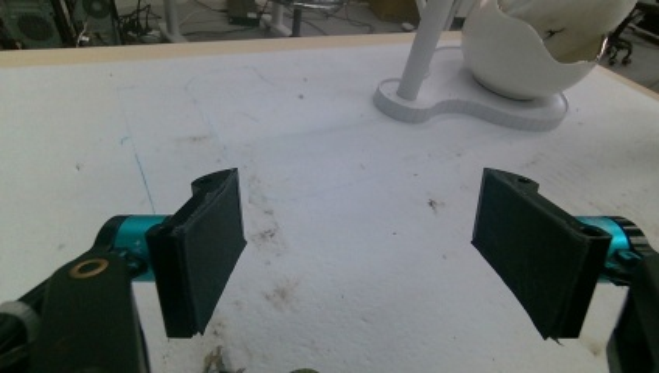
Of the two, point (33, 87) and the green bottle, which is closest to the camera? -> I'd need a view that shows the green bottle, and this one doesn't.
